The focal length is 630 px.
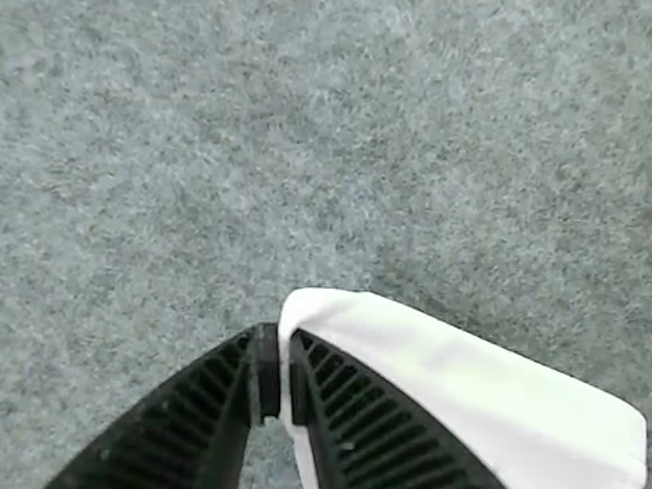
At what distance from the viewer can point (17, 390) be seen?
16.2 cm

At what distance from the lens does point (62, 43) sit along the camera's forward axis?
0.16m

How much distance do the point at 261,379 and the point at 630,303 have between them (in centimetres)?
10.4

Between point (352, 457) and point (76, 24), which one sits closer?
point (352, 457)

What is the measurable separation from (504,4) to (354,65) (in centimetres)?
4.2

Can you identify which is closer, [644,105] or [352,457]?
[352,457]

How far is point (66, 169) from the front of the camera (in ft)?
0.53

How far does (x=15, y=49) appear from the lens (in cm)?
16.0

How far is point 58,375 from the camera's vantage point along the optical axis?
162mm

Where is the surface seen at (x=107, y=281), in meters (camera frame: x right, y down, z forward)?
(-0.057, 0.009, 0.162)

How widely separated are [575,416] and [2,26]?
171mm

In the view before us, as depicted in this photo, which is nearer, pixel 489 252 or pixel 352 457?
pixel 352 457

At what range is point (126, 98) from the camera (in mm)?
162

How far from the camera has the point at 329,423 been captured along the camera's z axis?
0.332ft

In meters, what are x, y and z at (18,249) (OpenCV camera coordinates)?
(-0.079, 0.001, 0.161)

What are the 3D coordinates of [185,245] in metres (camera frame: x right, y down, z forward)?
(-0.037, 0.000, 0.163)

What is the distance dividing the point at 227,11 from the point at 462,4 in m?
0.06

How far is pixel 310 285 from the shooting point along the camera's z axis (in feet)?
0.54

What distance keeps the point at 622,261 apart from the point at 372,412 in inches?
3.93

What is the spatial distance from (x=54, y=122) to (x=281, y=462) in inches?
4.16

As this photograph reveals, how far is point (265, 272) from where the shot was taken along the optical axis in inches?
6.47
